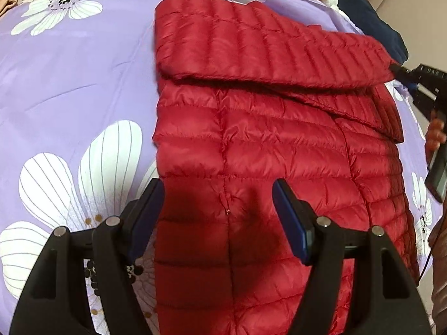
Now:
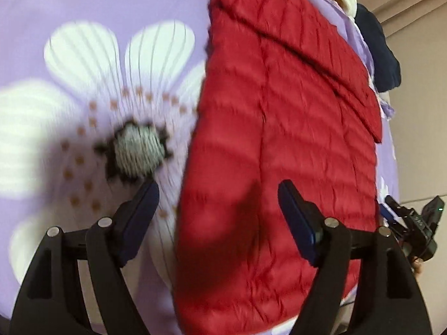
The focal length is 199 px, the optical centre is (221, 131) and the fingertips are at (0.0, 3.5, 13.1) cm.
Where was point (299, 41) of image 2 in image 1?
[267, 68]
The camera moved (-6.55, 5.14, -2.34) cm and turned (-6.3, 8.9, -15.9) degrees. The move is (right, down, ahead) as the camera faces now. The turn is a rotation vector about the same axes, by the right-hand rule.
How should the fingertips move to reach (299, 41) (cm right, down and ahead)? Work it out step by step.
Match in image 1: (267, 68)
Lens distortion: too large to triangulate
Estimated depth ≈ 21.9 cm
Right of the camera ≈ 9.8 cm
Down from the camera ≈ -11.5 cm
Offset = (right, down, depth) - fingertips = (9.8, -11.5, 21.9) - (0.0, 3.5, 13.1) = (9.8, -15.0, 8.8) cm
Is that point where the fingertips would close? no
